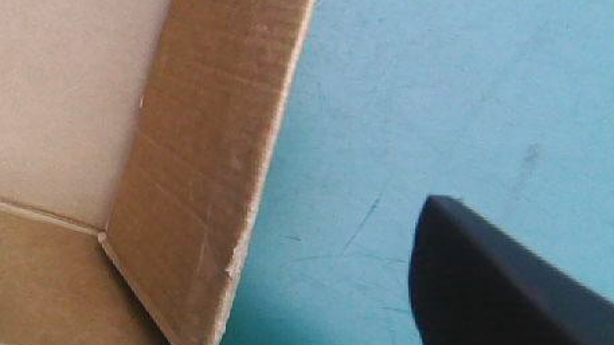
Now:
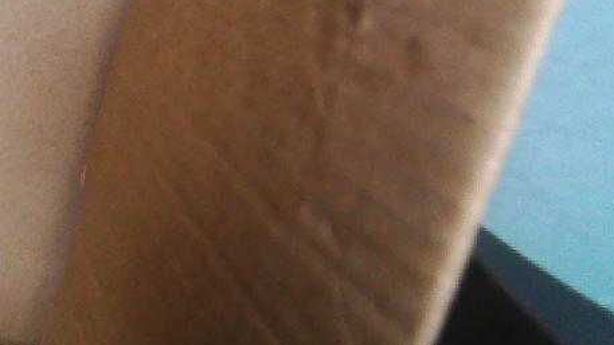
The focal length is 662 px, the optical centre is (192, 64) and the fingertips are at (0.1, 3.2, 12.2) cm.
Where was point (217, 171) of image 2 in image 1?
[222, 38]
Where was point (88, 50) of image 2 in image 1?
[144, 36]
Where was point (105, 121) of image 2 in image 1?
[156, 64]
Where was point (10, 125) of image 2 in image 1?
[95, 83]
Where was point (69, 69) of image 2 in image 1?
[132, 48]
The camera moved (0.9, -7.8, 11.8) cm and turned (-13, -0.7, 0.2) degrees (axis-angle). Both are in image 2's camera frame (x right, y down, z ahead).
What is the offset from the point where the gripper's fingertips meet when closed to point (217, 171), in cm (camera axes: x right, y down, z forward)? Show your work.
Match in image 1: (222, 38)
Lens distortion: small
With the camera's turn undone = (222, 38) rotated by (13, 0.7, -0.2) degrees = (231, -117)
Parallax in y = -117 - 171 = -288 px
Pixels from centre = -117 - 64 = -181 px
Depth = (focal length * move down - pixels from centre * move ahead) / parallax = (662 * (-7.8) - (-181) * 11.8) / (-288) = (-5163.6 - (-2135.8)) / (-288) = -3027.8 / (-288) = 10.5 cm
Right of the camera = (x - centre x) * depth / focal length = (217 - 192) * 10.5 / 662 = 0.4 cm
Down from the camera = (y - centre y) * depth / focal length = (171 - 64) * 10.5 / 662 = 1.7 cm
From the fingertips = (right, down, depth) - fingertips = (0.4, 1.7, 10.5) - (0.1, 3.2, 12.2) = (0.3, -1.5, -1.7) cm
Between the fingers? no
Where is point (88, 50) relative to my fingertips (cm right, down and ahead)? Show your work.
Match in image 1: (144, 36)
Lens distortion: small
With the camera's turn undone = (144, 36) rotated by (13, 0.7, -0.2) degrees = (150, -118)
Parallax in y = -118 - 50 = -168 px
Pixels from centre = -118 - 64 = -182 px
Depth = (focal length * move down - pixels from centre * move ahead) / parallax = (662 * (-7.8) - (-182) * 11.8) / (-168) = (-5163.6 - (-2147.6)) / (-168) = -3016 / (-168) = 18.0 cm
Right of the camera = (x - centre x) * depth / focal length = (88 - 192) * 18.0 / 662 = -2.8 cm
Down from the camera = (y - centre y) * depth / focal length = (50 - 64) * 18.0 / 662 = -0.4 cm
From the fingertips = (right, down, depth) - fingertips = (-2.8, -0.4, 18.0) - (0.1, 3.2, 12.2) = (-2.9, -3.6, 5.8) cm
Between the fingers? no
